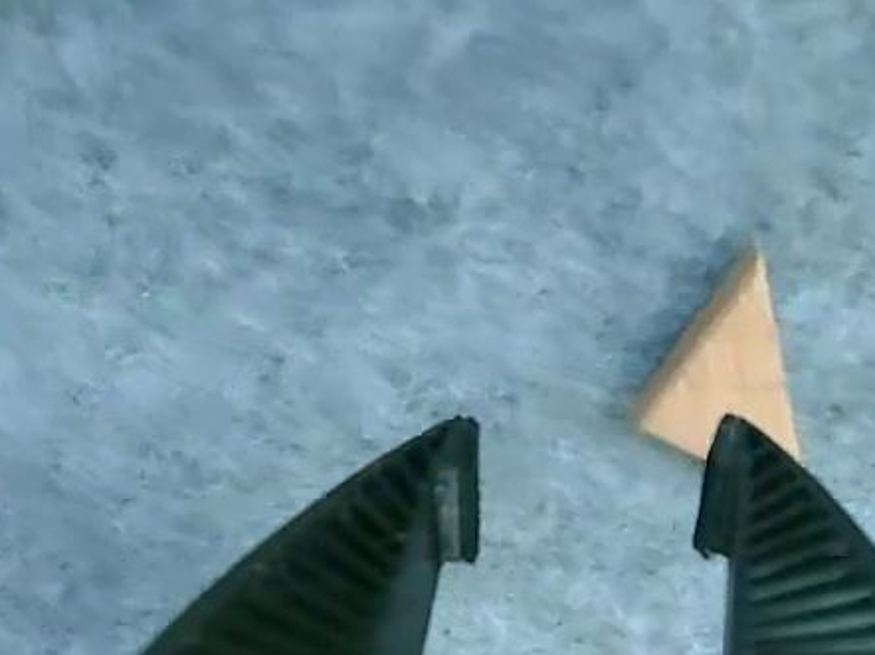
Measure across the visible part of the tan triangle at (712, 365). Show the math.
Real size ~ 2.1 cm
Edges: (652, 377), (780, 353)
Apparent size = sqrt((780 - 652)**2 + (377 - 353)**2) = 130 px
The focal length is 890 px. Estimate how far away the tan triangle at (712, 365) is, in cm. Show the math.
Depth = focal length * real size / apparent size = 890 * 2.1 / 130 = 14.4 cm
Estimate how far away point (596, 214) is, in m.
0.140
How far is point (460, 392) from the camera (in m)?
0.153
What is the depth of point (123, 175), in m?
0.139
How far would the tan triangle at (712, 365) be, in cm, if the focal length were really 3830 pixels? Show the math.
Depth = focal length * real size / apparent size = 3830 * 2.1 / 130 = 61.9 cm
